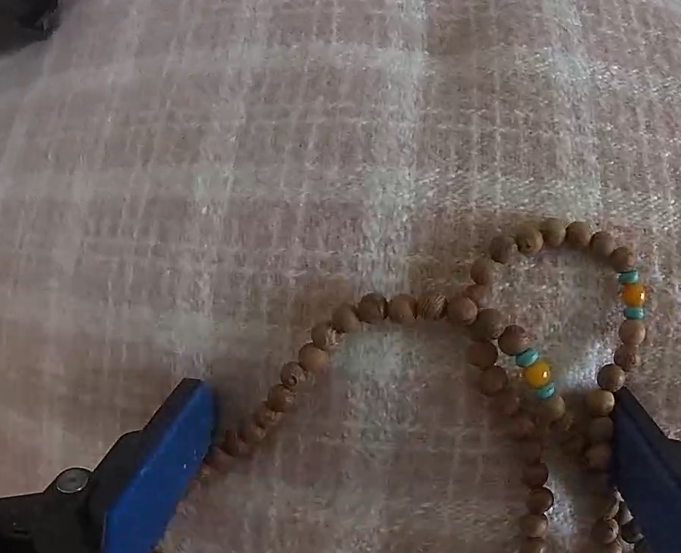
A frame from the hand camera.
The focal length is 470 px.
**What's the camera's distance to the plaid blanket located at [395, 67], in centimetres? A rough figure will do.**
Roughly 12 cm.

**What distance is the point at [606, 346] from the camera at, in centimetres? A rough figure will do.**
Its depth is about 10 cm.

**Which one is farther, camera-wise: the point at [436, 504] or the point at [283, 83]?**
The point at [283, 83].

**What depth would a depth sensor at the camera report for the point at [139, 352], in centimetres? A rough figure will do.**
The depth is 12 cm.

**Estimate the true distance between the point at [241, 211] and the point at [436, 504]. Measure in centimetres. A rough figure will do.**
Roughly 9 cm.

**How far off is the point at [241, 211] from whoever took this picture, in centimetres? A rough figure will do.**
12 cm from the camera.

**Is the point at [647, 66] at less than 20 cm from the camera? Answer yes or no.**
yes

